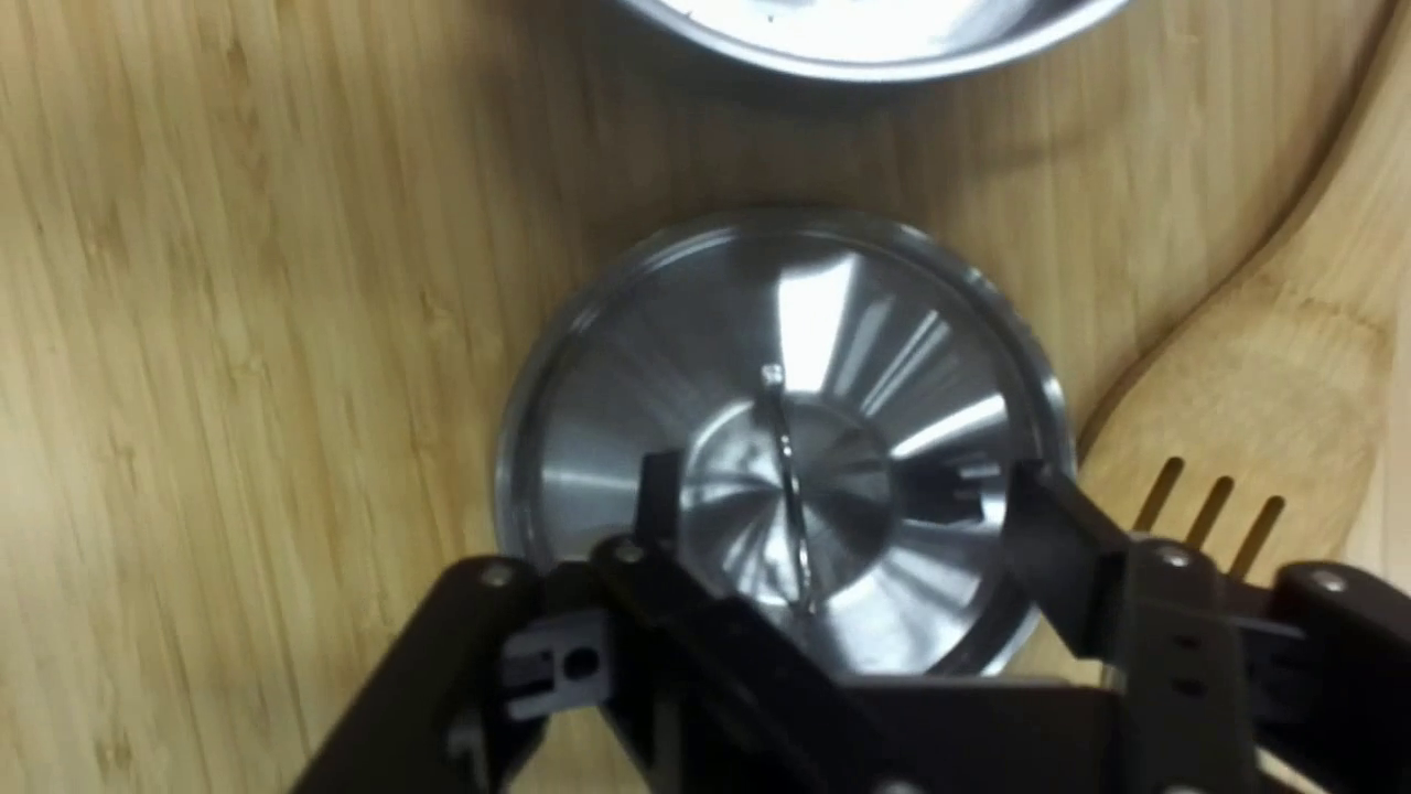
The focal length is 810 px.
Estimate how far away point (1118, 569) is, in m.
0.128
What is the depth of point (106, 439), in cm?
17.3
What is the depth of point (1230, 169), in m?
0.166
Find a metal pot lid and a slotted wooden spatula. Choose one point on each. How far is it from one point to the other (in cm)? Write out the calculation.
Metal pot lid: at (790, 345), depth ≈ 16.6 cm
Slotted wooden spatula: at (1231, 433), depth ≈ 16.8 cm
Difference across the image ≈ 9.4 cm
Depth difference = 16.8 − 16.6 = 0.2 cm
Straight-line distance = √(difference across the image² + depth difference²) = √(9.4² + 0.2²) = 9.4 cm
